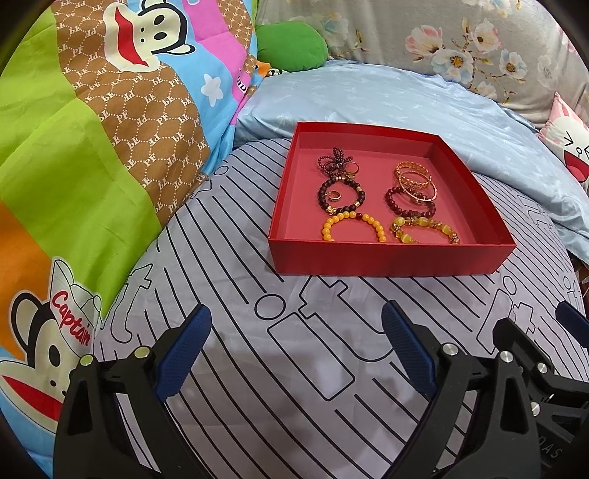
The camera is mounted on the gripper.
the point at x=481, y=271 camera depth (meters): 0.176
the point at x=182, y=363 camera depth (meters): 0.070
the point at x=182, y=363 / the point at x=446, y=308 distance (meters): 0.206
